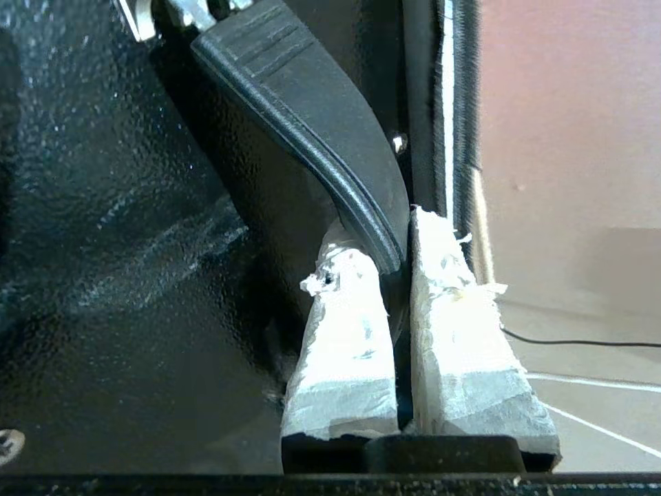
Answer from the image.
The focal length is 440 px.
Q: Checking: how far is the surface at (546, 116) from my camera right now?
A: 31.6cm
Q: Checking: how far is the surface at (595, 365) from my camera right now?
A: 43.3cm
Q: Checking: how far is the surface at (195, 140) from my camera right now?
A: 11.7cm
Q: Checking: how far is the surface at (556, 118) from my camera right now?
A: 31.2cm
